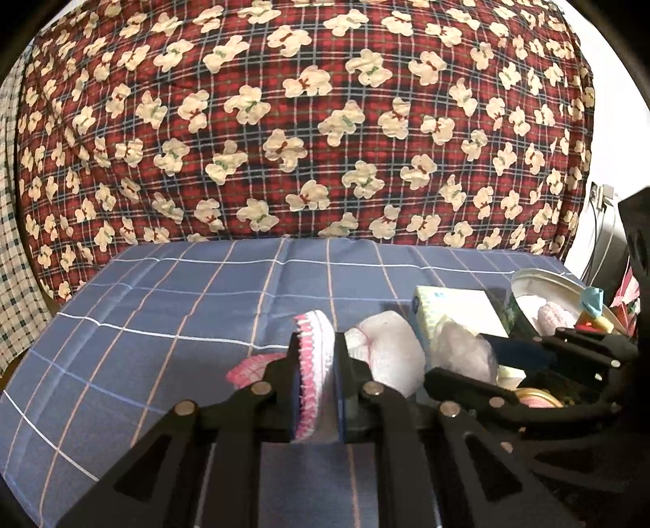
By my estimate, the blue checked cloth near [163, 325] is 0.254 meters from the camera.
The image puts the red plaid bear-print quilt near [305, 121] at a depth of 0.340 meters.
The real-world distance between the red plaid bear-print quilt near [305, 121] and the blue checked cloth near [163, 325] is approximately 0.360 meters.
